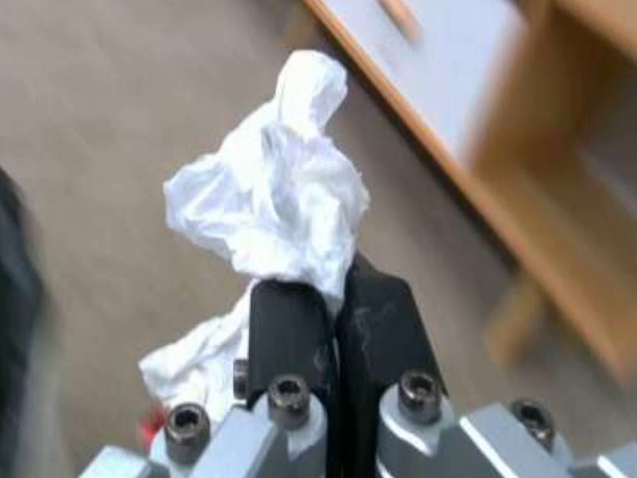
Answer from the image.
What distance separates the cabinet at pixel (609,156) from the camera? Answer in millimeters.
904 millimeters.

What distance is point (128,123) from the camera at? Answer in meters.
About 0.949 meters.

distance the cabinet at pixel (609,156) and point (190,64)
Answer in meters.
Best guess: 0.846 meters.

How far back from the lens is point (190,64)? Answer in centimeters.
About 116.0 centimeters.

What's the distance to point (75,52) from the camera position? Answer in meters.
Estimated at 1.047 meters.

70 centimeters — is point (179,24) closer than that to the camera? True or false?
False

